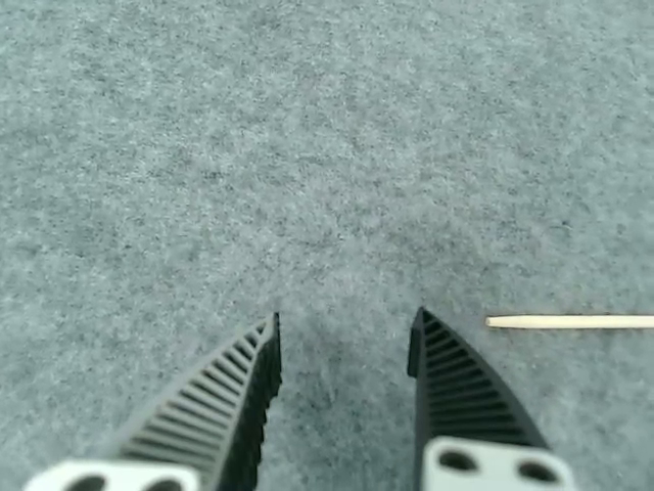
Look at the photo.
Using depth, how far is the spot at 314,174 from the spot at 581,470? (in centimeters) 14.0 cm
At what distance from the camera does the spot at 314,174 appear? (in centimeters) 17.9 cm
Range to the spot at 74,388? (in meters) 0.143 m
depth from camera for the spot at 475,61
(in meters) 0.208 m
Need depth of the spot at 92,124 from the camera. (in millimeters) 173 mm
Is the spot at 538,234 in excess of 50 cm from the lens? nope
